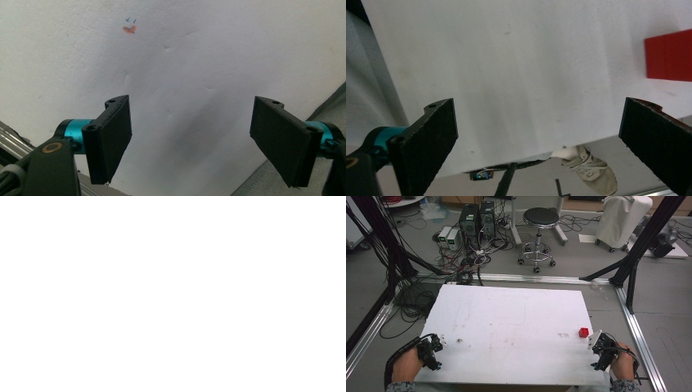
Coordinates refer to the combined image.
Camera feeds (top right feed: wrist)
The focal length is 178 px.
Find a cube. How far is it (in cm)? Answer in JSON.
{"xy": [668, 56], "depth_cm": 12.1}
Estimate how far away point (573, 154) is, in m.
0.557
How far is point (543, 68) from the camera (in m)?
0.139
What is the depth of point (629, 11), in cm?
13.6
